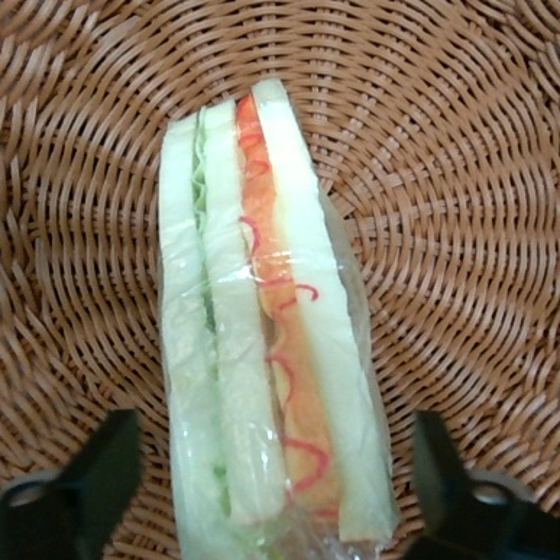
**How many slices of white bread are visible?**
Three slices

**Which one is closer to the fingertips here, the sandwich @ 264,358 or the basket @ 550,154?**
the sandwich

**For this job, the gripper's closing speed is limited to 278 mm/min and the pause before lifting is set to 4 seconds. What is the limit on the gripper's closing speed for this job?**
The gripper's closing speed is limited to 278 mm/min.

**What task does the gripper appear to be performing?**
The gripper appears to be positioned to pick up or put down a wrapped sandwich.

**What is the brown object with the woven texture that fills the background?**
It appears to be a woven wicker basket.

